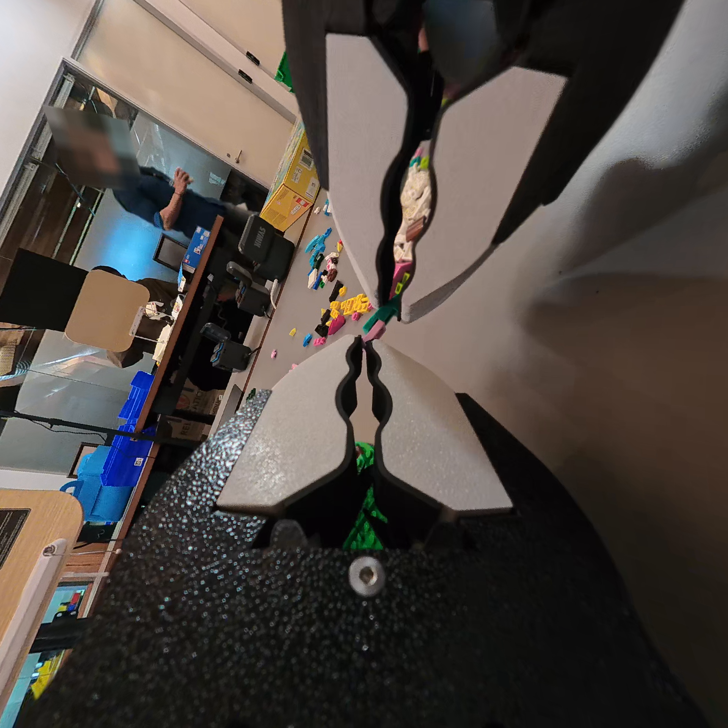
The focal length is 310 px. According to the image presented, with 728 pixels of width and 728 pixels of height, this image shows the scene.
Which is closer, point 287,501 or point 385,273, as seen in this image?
point 287,501

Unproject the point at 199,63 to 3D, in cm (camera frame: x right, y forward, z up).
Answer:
(-178.4, 331.6, 326.6)

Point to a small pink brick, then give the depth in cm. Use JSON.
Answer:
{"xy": [376, 330], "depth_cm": 14.1}

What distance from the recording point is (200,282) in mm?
1621

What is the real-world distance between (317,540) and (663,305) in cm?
17.8

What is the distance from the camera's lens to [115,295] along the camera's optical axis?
1.40 meters

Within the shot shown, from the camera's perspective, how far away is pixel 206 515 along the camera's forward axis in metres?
0.06

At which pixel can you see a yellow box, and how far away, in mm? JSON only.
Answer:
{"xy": [293, 193], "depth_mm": 541}

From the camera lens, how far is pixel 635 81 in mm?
67

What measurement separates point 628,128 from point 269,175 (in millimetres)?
4477

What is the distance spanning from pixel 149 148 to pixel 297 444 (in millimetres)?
4460

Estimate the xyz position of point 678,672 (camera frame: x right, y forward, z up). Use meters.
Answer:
(0.077, 0.075, -0.076)

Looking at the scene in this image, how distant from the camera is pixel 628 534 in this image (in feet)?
0.30

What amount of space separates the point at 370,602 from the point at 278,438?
0.04 metres

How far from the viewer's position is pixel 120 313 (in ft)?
4.69

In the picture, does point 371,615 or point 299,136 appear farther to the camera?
point 299,136

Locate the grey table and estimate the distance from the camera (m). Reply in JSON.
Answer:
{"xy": [453, 346], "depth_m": 0.171}

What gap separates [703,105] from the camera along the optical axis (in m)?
0.11

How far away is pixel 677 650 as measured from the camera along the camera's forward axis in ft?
0.25

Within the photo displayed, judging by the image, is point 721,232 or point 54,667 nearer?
point 721,232
